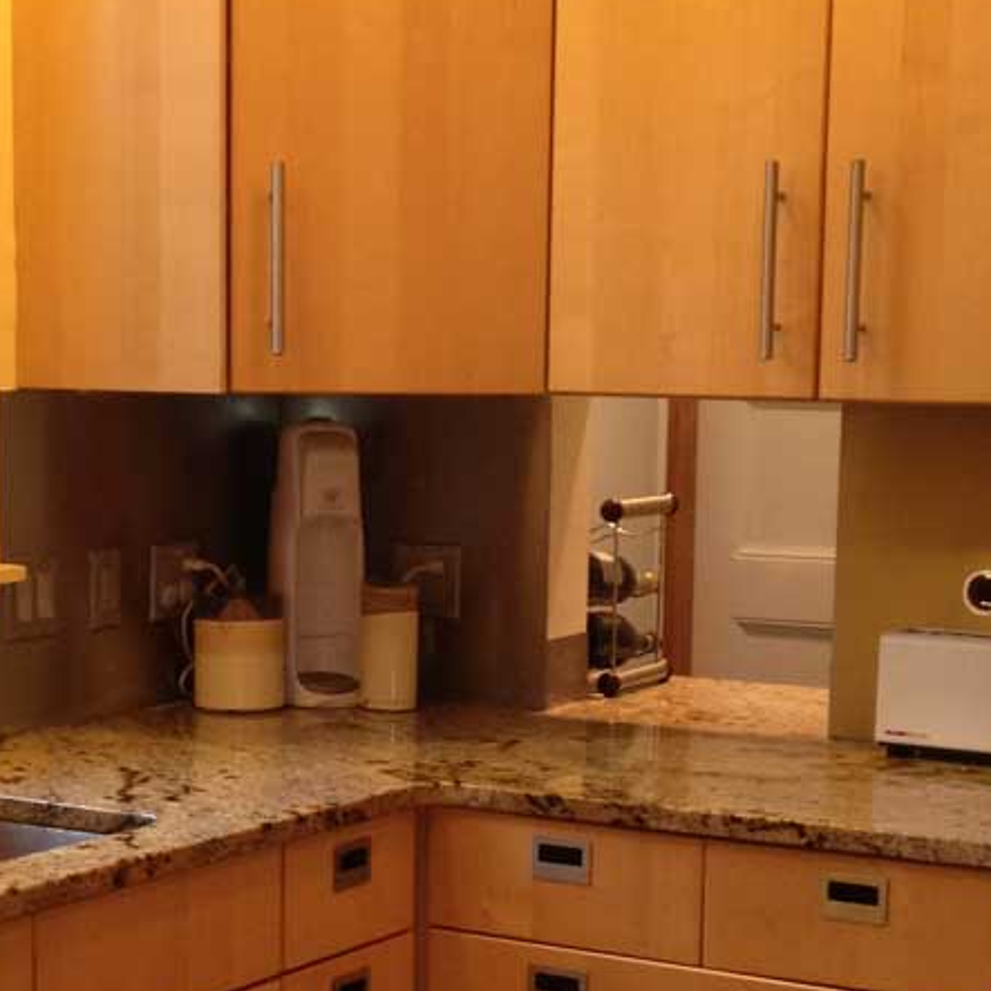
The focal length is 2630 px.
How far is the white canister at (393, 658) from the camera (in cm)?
385.9
